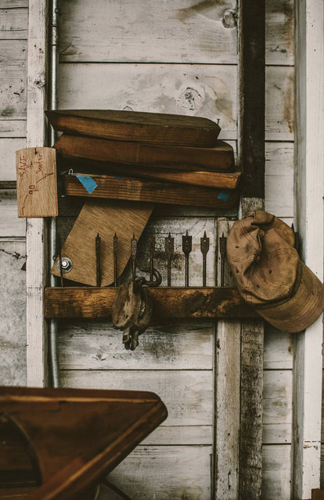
Q1. I want to know how far the spade drill bit at (x=187, y=252) is from the camera. A rough figure will do.
A1. 1046 mm, roughly.

Q2. Length of the wooden shelf board at (x=161, y=302) (longest side)? A rough figure will do.
A2. About 411 mm, I think.

Q3. The wooden shelf board at (x=161, y=302) — depth? A rough figure will do.
A3. The camera is 1009 mm from the wooden shelf board at (x=161, y=302).

